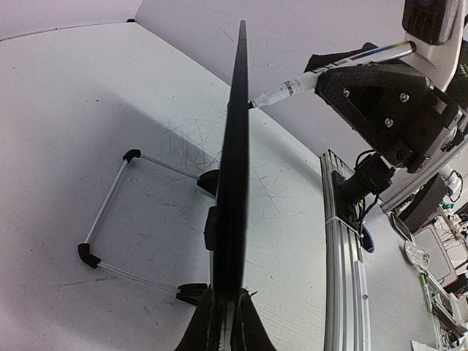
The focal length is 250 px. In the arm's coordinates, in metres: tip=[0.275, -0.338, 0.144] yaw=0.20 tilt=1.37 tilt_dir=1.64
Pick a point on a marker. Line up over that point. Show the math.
Marker: at (304, 82)
Where the gripper would land: (139, 341)
Offset right in the image ~ 0.006 m
Offset up in the image ~ 0.092 m
Image right, in the arm's axes = (cos(yaw), sin(yaw)) = (cos(0.20), sin(0.20)) = (0.980, 0.199)
Image up, in the arm's axes = (-sin(yaw), cos(yaw)) = (-0.199, 0.980)
Move = offset right * image right + offset up * image up = 0.006 * (0.980, 0.199) + 0.092 * (-0.199, 0.980) = (-0.012, 0.091) m
Target = tip + move = (0.275, -0.338) + (-0.012, 0.091) = (0.263, -0.247) m
Distance to move = sqrt((-0.012)**2 + 0.091**2) = 0.092 m
Lined up to begin with (within 0.02 m)? 0.092 >= 0.02, so no
